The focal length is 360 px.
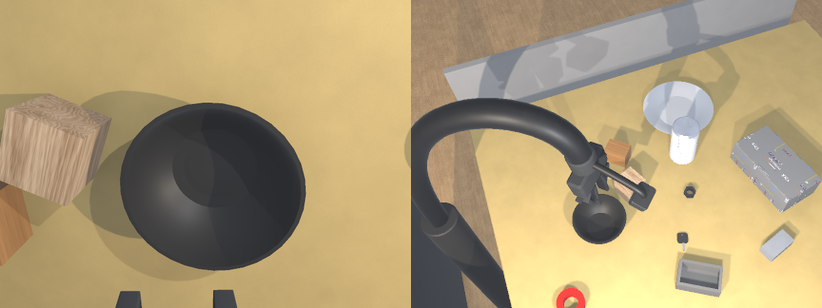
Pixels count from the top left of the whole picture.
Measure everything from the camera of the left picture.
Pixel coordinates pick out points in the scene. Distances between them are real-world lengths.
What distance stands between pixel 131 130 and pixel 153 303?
172mm

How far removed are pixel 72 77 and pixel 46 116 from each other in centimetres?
4.7

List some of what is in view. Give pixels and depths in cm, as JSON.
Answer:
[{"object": "block", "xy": [51, 147], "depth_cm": 23.3}, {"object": "bowl", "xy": [212, 186], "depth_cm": 28.6}]

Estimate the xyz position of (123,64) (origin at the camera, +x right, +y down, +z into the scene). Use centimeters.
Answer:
(-6.1, -6.6, 26.4)

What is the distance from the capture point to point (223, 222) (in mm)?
286

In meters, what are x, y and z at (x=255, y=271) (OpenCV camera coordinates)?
(0.043, 0.103, 0.315)

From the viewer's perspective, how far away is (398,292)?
1.008 ft

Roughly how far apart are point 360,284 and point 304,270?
0.154 ft

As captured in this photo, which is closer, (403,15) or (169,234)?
(403,15)

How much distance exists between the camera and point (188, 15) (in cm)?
24.7

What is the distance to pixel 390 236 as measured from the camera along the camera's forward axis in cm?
29.0

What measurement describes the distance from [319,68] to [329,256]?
15.4 cm

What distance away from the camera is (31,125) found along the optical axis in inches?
9.01

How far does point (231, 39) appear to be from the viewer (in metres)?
0.250

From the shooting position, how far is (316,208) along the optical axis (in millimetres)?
288

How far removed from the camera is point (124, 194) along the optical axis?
9.77 inches

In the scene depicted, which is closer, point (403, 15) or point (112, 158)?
point (403, 15)
